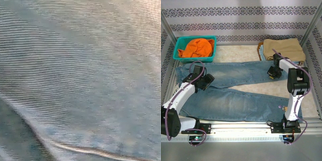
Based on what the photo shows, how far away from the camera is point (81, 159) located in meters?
0.217

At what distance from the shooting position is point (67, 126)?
210mm

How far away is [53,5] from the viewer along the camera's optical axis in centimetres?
19.1

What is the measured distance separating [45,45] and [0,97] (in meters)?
0.042

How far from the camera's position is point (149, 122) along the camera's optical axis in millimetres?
247

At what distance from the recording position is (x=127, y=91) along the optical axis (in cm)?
23.1

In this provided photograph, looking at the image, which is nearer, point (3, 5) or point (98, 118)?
point (3, 5)

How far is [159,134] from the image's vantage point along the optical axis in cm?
25.5

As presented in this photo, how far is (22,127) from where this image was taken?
194 mm

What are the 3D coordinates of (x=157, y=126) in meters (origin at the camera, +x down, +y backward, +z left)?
(0.036, -0.252, -0.061)

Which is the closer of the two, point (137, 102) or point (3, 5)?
point (3, 5)

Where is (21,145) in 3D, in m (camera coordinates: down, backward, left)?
(0.041, -0.196, 0.037)

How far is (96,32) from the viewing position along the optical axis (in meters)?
0.209

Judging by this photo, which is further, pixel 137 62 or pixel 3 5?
pixel 137 62

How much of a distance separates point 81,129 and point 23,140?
1.63 inches

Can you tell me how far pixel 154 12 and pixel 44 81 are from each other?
0.319ft

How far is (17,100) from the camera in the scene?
188mm

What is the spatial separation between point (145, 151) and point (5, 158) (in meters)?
0.114

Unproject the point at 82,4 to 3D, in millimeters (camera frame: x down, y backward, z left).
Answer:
(-49, -200, -1)

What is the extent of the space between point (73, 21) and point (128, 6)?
1.73 inches

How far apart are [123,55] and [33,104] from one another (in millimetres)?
74
